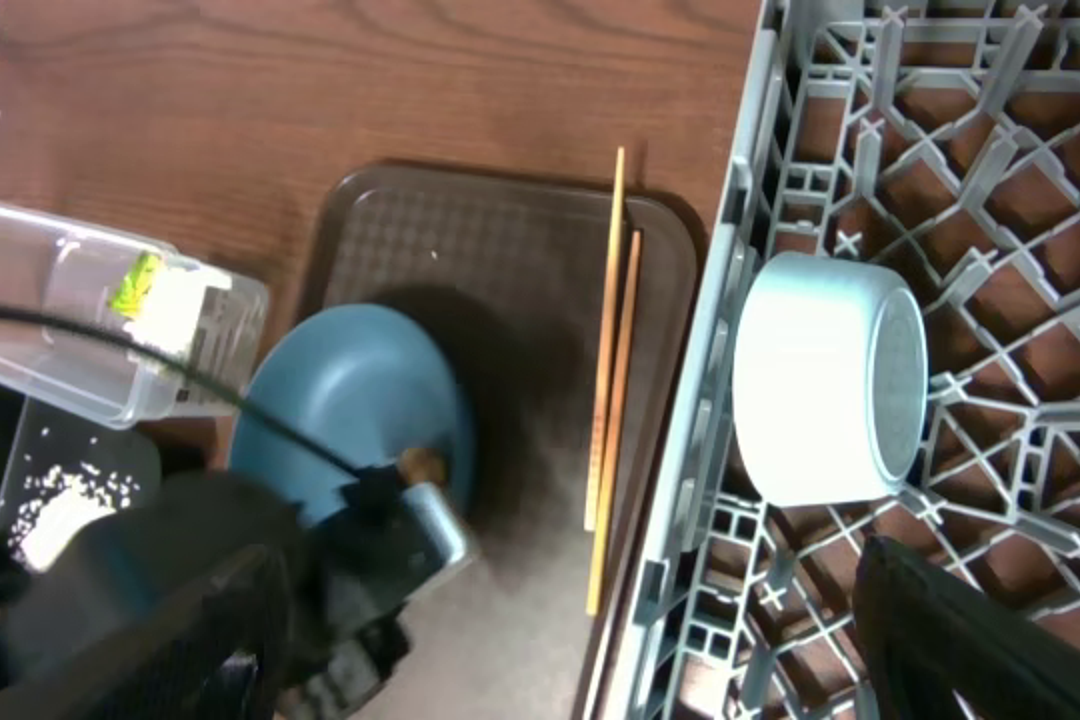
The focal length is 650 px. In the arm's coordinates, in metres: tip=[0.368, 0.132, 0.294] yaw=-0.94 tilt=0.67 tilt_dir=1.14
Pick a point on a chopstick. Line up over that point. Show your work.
Chopstick: pixel (635, 249)
Going straight down, the gripper lands at: (769, 490)
Gap right in the picture ≈ -0.076 m
Gap up in the picture ≈ 0.147 m
Picture right, in the arm's axes = (cos(yaw), sin(yaw)) = (cos(-0.94), sin(-0.94)) = (0.590, -0.808)
Picture up, in the arm's axes = (-sin(yaw), cos(yaw)) = (0.808, 0.590)
Move = gap right × picture right + gap up × picture up = -0.076 × (0.590, -0.808) + 0.147 × (0.808, 0.590) = (0.074, 0.148) m
Goal = tip + move = (0.368, 0.132) + (0.074, 0.148) = (0.442, 0.280) m
Distance to move = √(0.074² + 0.148²) = 0.165 m
Already lined up (within 0.02 m)? 0.165 ≥ 0.02, so no
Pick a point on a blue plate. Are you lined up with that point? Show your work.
Blue plate: pixel (355, 381)
Going straight down, the gripper lands at: (769, 490)
Gap right in the picture ≈ -0.281 m
Gap up in the picture ≈ 0.070 m
Picture right, in the arm's axes = (cos(yaw), sin(yaw)) = (cos(-0.94), sin(-0.94)) = (0.590, -0.808)
Picture up, in the arm's axes = (-sin(yaw), cos(yaw)) = (0.808, 0.590)
Move = gap right × picture right + gap up × picture up = -0.281 × (0.590, -0.808) + 0.070 × (0.808, 0.590) = (-0.109, 0.268) m
Goal = tip + move = (0.368, 0.132) + (-0.109, 0.268) = (0.259, 0.400) m
Distance to move = √((-0.109)² + 0.268²) = 0.289 m
Lined up (within 0.02 m)? 0.289 ≥ 0.02, so no
